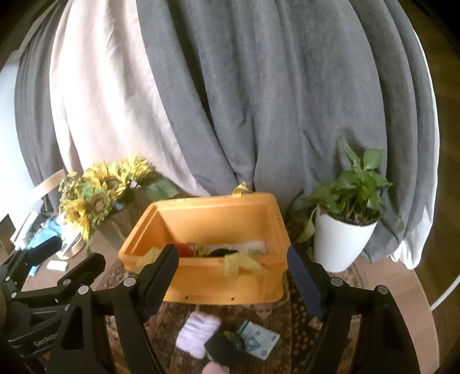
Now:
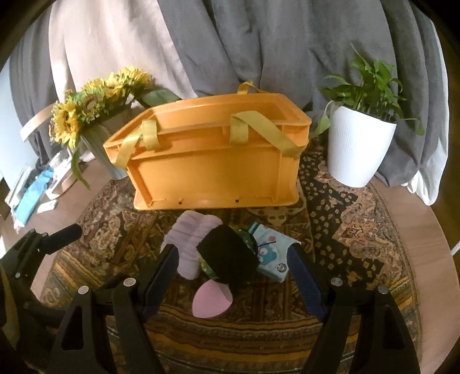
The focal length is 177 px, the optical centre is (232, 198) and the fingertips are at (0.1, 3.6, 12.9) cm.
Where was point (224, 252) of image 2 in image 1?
[222, 352]
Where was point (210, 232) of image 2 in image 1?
[211, 337]
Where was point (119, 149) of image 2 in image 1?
[134, 266]
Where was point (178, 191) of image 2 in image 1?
[184, 290]
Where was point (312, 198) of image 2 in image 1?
[295, 291]
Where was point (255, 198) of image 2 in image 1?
[247, 296]
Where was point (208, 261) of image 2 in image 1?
[211, 354]
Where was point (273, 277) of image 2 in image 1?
[258, 358]
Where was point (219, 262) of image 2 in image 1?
[218, 356]
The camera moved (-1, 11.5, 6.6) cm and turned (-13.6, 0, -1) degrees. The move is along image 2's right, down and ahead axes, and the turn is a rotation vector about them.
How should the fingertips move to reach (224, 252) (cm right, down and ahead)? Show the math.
Same point in image 1: (222, 352)
Lens distortion: too large to triangulate
Depth ≈ 15.0 cm
Right of the camera = (x - centre x) * depth / focal length = (224 - 232) * 15.0 / 177 = -0.7 cm
Down from the camera = (y - centre y) * depth / focal length = (252 - 198) * 15.0 / 177 = 4.6 cm
Offset = (right, down, depth) - fingertips = (-0.7, 4.6, 15.0) - (0.1, 3.6, 12.9) = (-0.8, 1.0, 2.1) cm
Between the fingers? no
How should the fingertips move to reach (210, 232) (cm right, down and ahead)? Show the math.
Same point in image 1: (211, 337)
Lens distortion: too large to triangulate
Depth ≈ 17.2 cm
Right of the camera = (x - centre x) * depth / focal length = (210 - 232) * 17.2 / 177 = -2.1 cm
Down from the camera = (y - centre y) * depth / focal length = (232 - 198) * 17.2 / 177 = 3.3 cm
Offset = (right, down, depth) - fingertips = (-2.1, 3.3, 17.2) - (0.1, 3.6, 12.9) = (-2.2, -0.3, 4.3) cm
Between the fingers? no
